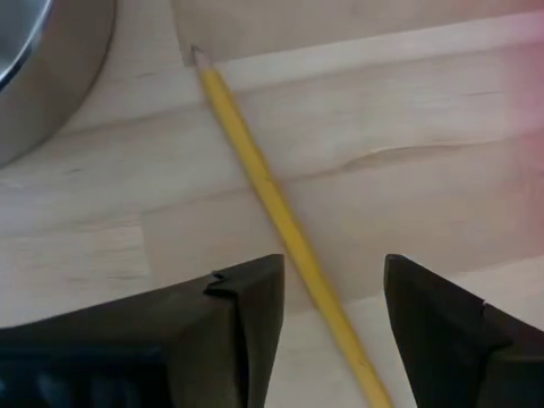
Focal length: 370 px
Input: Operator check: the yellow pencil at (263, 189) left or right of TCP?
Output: left
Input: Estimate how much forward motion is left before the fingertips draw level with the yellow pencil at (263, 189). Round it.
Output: 3 centimetres
